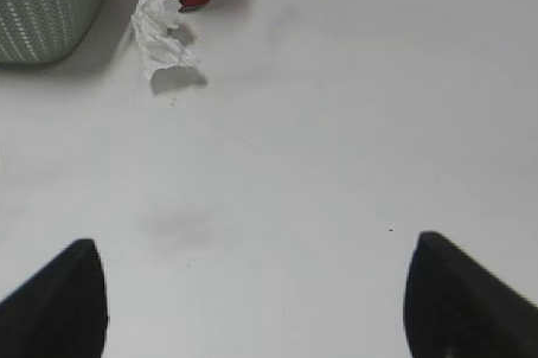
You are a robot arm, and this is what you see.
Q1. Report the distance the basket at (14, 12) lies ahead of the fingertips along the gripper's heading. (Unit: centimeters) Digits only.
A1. 35.2

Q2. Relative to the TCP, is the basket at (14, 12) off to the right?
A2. no

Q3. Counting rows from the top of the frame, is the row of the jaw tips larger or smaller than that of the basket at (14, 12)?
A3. larger

